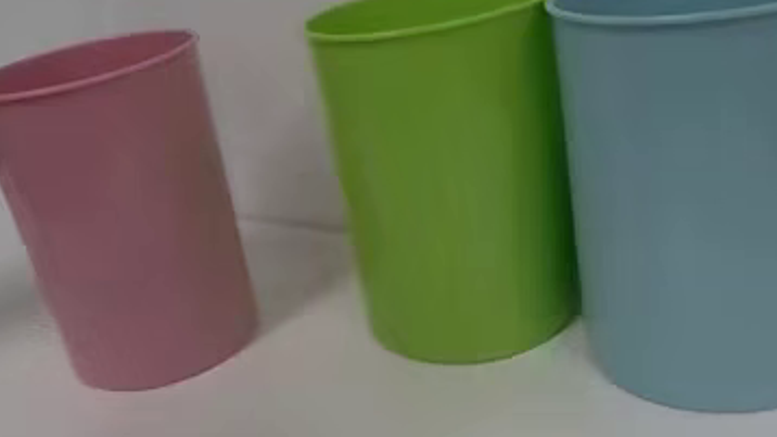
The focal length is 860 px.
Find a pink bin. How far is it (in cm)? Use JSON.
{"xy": [120, 190], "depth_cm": 52.8}
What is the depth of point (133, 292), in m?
0.556
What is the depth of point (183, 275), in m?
0.570
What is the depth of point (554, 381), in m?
0.501
